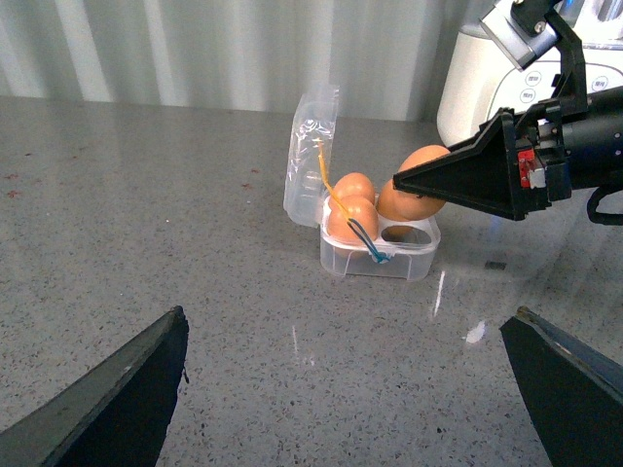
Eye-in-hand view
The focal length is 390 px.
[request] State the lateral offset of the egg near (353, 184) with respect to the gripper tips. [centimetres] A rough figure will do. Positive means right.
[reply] 3
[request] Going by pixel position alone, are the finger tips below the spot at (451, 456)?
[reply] no
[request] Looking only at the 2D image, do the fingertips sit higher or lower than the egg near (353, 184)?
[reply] lower
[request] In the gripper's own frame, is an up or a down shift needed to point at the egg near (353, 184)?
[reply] down
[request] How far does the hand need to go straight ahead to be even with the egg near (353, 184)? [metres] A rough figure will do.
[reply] 0.24
